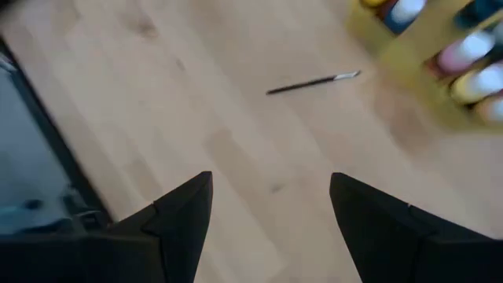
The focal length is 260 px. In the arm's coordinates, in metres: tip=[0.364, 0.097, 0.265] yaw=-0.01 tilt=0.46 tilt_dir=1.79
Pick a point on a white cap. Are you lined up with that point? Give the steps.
White cap: at (475, 46)
Going straight down, the gripper lands at: (278, 168)
Offset right in the picture ~ 0.213 m
Offset up in the picture ~ 0.133 m
Picture right, in the arm's axes = (cos(yaw), sin(yaw)) = (cos(-0.01), sin(-0.01)) = (1.000, -0.010)
Picture up, in the arm's axes = (-sin(yaw), cos(yaw)) = (0.010, 1.000)
Move = offset right * picture right + offset up * picture up = 0.213 * (1.000, -0.010) + 0.133 * (0.010, 1.000) = (0.214, 0.131) m
Goal = tip + move = (0.364, 0.097) + (0.214, 0.131) = (0.578, 0.228) m
Length of the move = sqrt(0.214**2 + 0.131**2) = 0.251 m
Lined up (within 0.02 m)? 0.251 >= 0.02, so no
